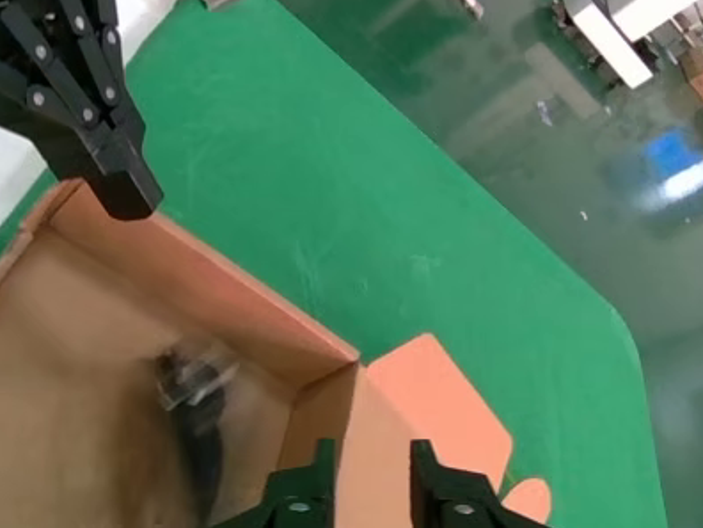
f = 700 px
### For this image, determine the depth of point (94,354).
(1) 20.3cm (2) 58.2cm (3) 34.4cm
3

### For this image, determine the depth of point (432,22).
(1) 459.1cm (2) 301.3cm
2

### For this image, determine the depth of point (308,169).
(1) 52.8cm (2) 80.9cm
1

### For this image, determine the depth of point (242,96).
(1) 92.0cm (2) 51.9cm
2

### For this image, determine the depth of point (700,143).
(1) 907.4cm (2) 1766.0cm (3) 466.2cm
3

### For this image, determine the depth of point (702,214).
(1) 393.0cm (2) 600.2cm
1

